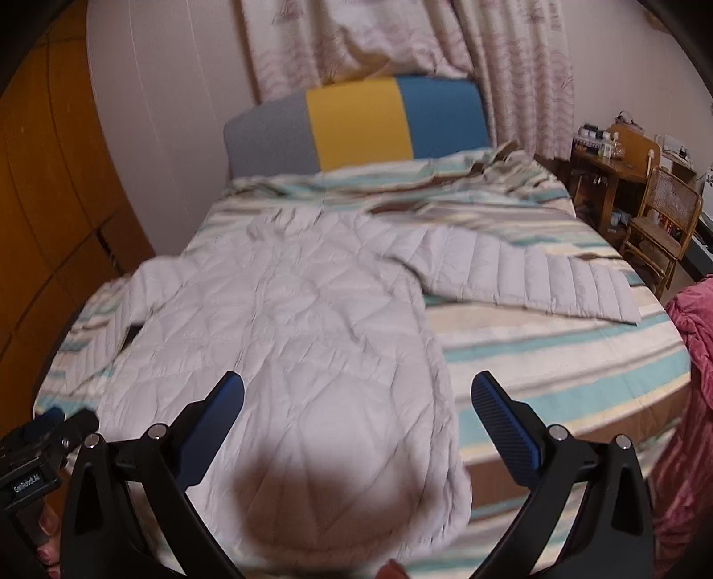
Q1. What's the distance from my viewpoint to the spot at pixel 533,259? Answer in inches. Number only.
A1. 15

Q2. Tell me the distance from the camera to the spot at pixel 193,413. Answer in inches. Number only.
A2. 3

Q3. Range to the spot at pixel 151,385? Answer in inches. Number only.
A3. 11

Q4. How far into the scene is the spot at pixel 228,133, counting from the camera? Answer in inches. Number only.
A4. 36

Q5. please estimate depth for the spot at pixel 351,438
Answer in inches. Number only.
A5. 8

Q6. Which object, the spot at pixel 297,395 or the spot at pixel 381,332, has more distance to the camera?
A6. spot at pixel 381,332

